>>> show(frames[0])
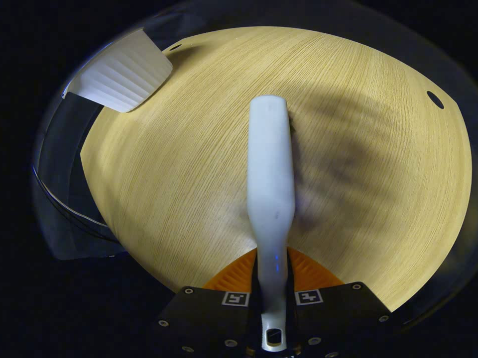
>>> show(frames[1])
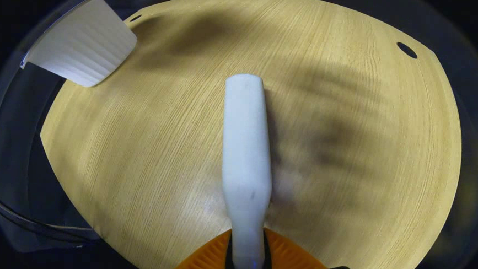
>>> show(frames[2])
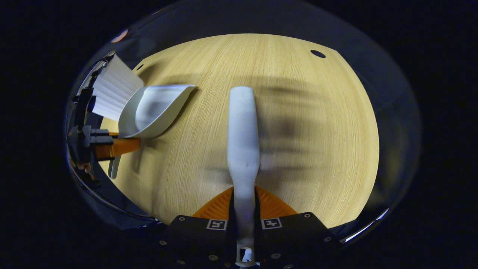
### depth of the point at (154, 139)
17.8 cm.

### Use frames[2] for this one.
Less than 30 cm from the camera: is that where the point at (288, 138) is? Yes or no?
Yes.

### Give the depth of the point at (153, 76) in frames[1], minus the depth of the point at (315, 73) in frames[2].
5.5 cm.

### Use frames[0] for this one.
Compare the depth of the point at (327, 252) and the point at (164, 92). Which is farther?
The point at (164, 92).

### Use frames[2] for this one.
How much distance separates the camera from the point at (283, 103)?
15.8 cm.

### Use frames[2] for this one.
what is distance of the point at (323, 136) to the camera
13.9 cm.

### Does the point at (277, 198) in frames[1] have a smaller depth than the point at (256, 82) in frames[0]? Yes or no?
Yes.

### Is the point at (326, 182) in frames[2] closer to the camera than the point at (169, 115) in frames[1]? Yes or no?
Yes.

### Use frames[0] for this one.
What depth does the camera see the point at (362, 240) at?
12.3 cm.

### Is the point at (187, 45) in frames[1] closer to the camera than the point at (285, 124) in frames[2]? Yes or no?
No.

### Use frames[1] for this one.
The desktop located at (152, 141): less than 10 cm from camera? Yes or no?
No.

